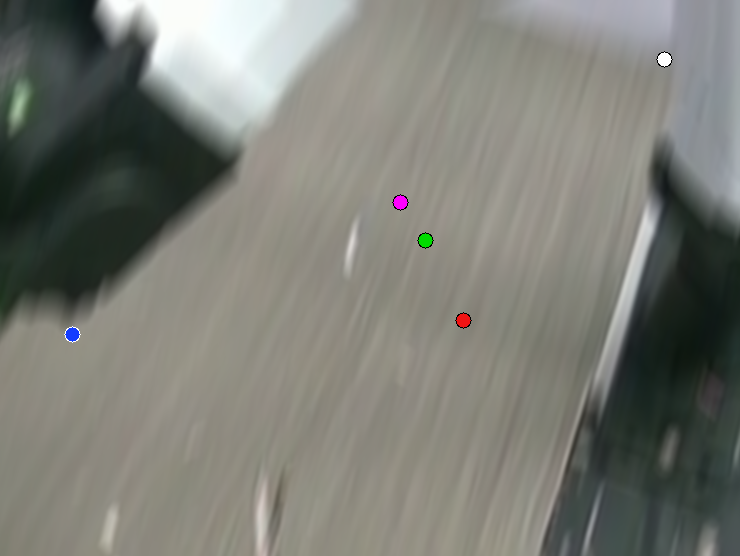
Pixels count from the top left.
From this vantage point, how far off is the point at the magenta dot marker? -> approx. 73.3 cm
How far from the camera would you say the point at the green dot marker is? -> approx. 71.3 cm
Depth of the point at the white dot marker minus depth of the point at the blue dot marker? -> approx. 30.3 cm
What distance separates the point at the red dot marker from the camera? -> approx. 67.3 cm
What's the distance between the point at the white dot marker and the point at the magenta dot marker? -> approx. 29.2 cm
